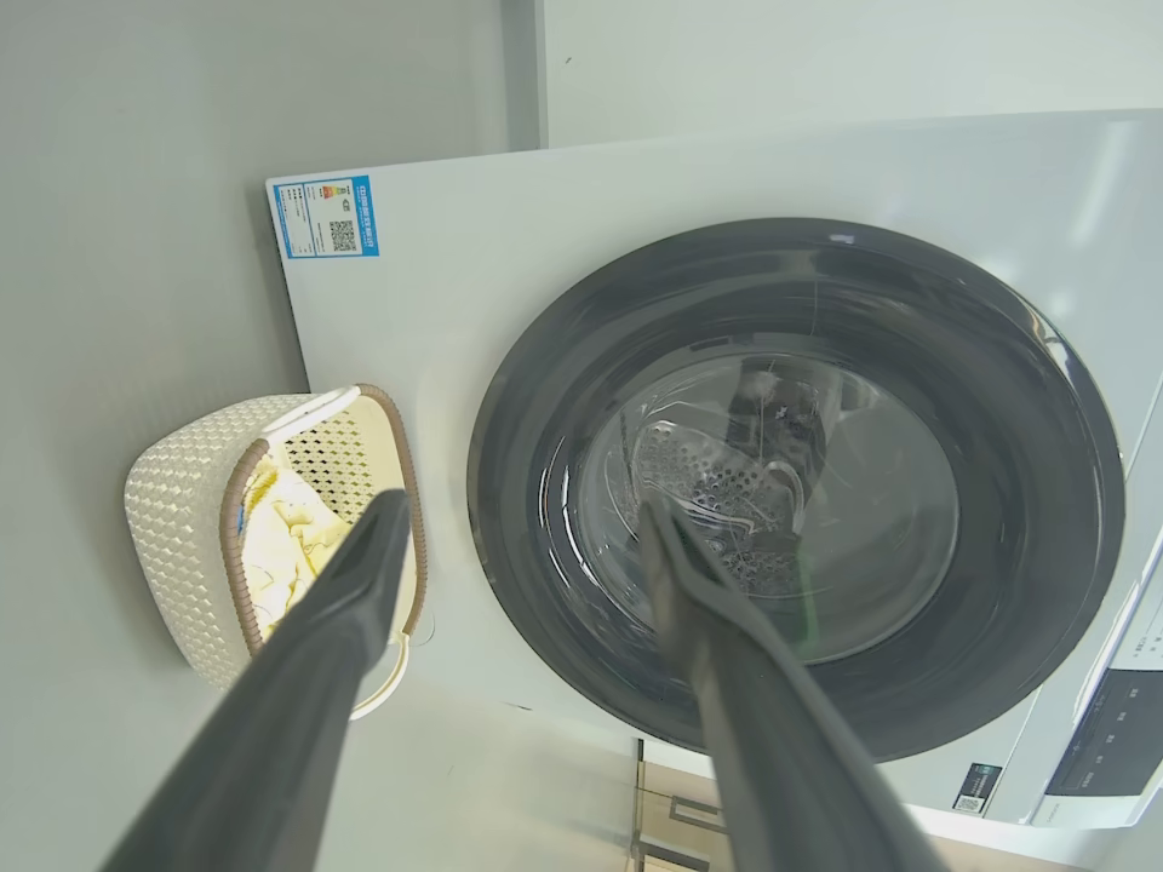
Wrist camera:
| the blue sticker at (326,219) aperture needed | 62 mm |
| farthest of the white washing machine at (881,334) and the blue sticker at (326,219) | the blue sticker |
